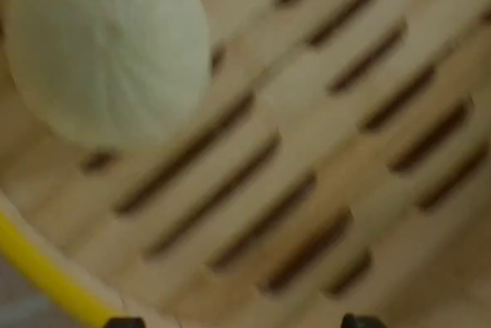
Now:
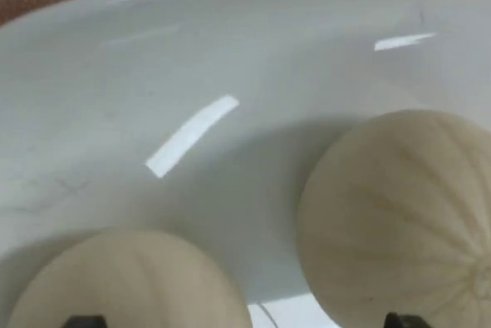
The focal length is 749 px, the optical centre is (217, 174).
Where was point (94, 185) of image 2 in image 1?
out of view
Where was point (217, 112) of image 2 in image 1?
out of view
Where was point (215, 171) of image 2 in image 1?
out of view
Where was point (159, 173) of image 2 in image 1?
out of view
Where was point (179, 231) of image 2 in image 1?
out of view
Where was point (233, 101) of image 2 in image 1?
out of view
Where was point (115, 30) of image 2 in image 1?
out of view
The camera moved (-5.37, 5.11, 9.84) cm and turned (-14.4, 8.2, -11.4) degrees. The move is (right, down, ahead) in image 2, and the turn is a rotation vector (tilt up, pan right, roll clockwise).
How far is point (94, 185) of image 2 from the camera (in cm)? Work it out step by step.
In image 1: out of view, so can't triangulate
Depth by eye ≈ 15.4 cm
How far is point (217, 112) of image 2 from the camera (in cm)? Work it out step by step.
In image 1: out of view, so can't triangulate
Depth by eye ≈ 15.8 cm
